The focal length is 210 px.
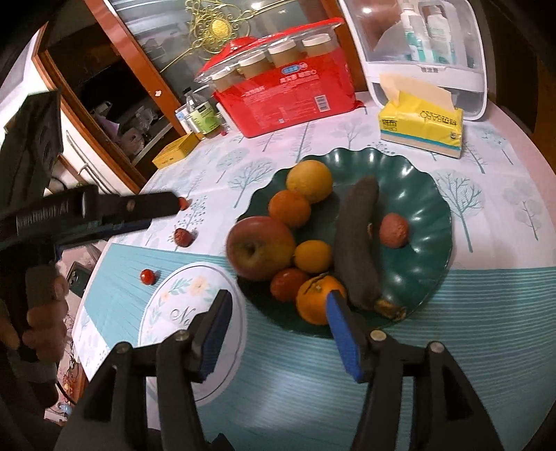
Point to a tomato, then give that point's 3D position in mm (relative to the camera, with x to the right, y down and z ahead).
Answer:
(287, 283), at (8, 39, 181)

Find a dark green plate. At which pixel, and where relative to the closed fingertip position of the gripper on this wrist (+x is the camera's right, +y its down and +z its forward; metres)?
[424, 194], offset (0.156, -0.084, 0.057)

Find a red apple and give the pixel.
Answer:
[259, 246]

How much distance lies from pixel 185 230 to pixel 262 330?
0.213 metres

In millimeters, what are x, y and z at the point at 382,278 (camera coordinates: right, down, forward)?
(91, 35, 169)

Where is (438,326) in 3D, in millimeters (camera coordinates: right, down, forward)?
(138, 76, 132)

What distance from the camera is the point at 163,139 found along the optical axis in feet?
4.652

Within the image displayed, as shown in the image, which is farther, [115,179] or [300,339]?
[115,179]

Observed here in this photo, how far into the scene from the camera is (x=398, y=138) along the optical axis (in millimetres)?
265

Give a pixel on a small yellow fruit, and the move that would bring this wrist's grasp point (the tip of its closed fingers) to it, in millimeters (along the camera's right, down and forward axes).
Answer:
(313, 256), offset (30, -21, 58)

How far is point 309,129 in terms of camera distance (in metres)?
0.400

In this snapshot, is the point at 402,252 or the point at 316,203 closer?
the point at 402,252

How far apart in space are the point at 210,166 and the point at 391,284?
0.468 meters

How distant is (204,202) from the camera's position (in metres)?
0.390

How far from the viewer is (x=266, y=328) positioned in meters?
0.201

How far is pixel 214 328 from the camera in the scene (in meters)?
0.087

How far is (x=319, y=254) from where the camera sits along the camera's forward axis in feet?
0.614

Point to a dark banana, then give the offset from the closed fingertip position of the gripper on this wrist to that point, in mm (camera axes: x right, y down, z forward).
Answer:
[358,243], offset (68, -32, 47)

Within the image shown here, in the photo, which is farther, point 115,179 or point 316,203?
point 115,179

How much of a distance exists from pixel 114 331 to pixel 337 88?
0.661 metres

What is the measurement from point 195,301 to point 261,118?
39.9 centimetres

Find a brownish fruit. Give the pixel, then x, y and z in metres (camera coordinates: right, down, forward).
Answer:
(393, 230), at (0.103, -0.008, 0.171)

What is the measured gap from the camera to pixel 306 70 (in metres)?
0.311
